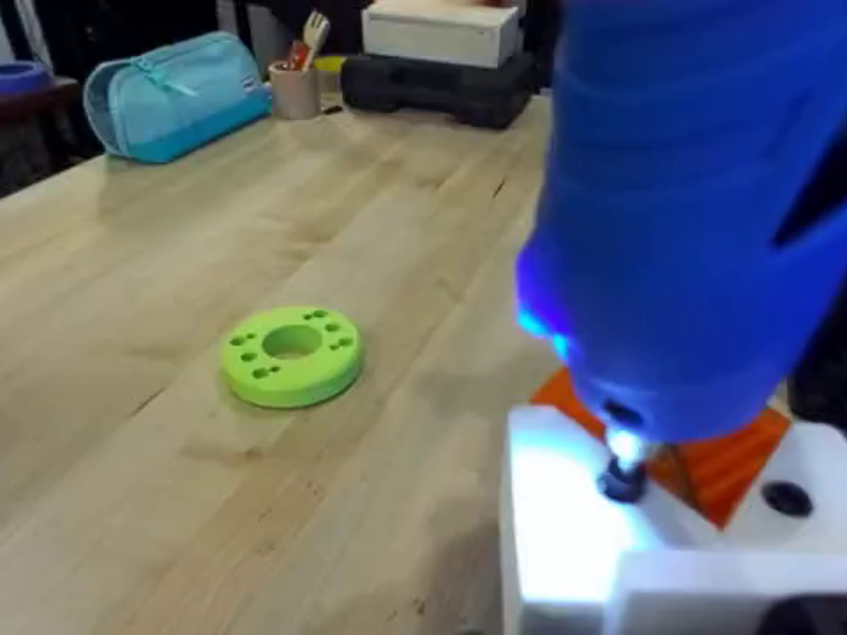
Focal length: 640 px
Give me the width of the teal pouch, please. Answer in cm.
The true width of the teal pouch is 11.3 cm.

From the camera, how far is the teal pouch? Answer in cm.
The estimated depth of the teal pouch from the camera is 68.9 cm.

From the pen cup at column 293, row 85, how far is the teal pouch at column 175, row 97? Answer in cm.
Measured point to point, the pen cup and the teal pouch are 15.7 cm apart.

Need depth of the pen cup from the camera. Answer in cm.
In this image, the depth of the pen cup is roughly 80.2 cm.

